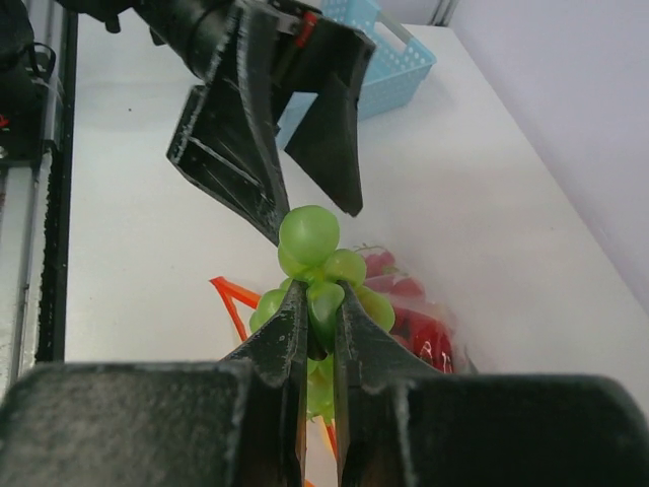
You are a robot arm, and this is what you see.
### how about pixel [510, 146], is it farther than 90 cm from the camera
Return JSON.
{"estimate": false}

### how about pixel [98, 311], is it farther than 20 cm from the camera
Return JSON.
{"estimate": true}

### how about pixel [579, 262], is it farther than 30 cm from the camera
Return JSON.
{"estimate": true}

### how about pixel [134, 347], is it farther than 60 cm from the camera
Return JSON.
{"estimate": false}

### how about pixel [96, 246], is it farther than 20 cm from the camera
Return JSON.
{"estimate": true}

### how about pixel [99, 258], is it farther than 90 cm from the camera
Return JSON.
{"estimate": false}

